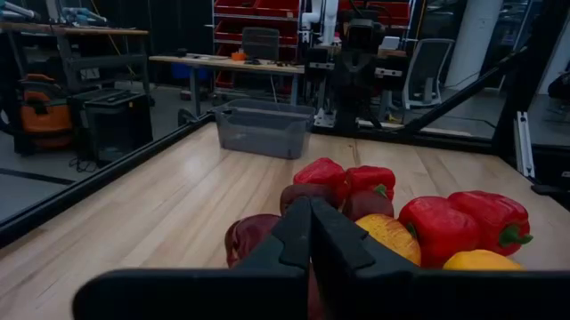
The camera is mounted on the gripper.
Prompt: Which of these two is further from the camera: the point at (282, 151), the point at (433, 92)?
1: the point at (282, 151)
2: the point at (433, 92)
Response: 2

Prompt: Camera distance of the point at (24, 304)?
1: 25 centimeters
2: 179 centimeters
3: 48 centimeters
4: 93 centimeters
Response: 1

Prompt: Can you tell how far the point at (52, 231) is from the camera?
1: 22 centimeters
2: 34 centimeters
3: 52 centimeters
Response: 2

